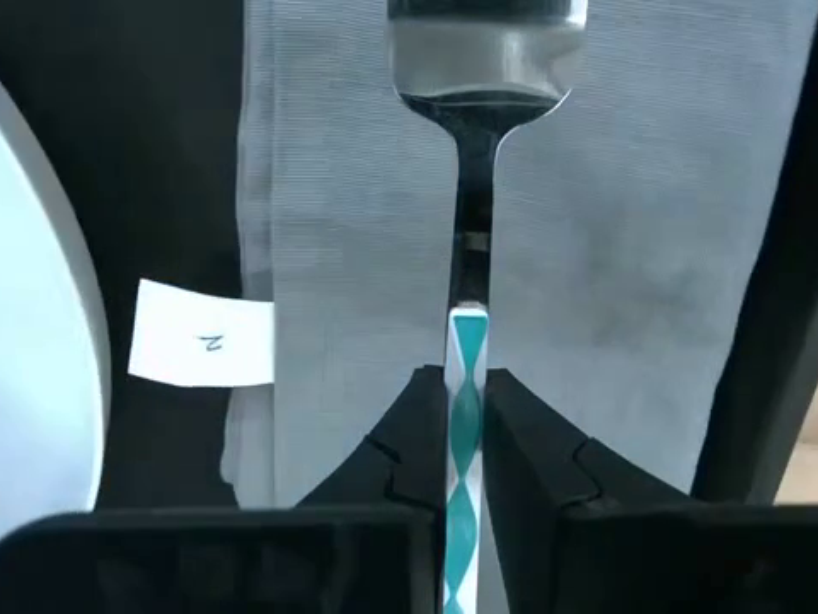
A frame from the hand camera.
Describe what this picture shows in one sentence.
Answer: A black gripper holds a metal utensil with a teal and white handle above a grey cloth, with a small white paper label and the edge of a pale plate to the left on a dark surface.
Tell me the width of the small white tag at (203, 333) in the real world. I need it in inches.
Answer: I'd say 0.9 inches.
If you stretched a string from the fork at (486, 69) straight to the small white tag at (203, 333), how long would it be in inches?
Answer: 3.8 inches
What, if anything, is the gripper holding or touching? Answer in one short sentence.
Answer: The gripper is holding a metal utensil by its teal and white patterned handle.
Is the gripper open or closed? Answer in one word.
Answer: Closed
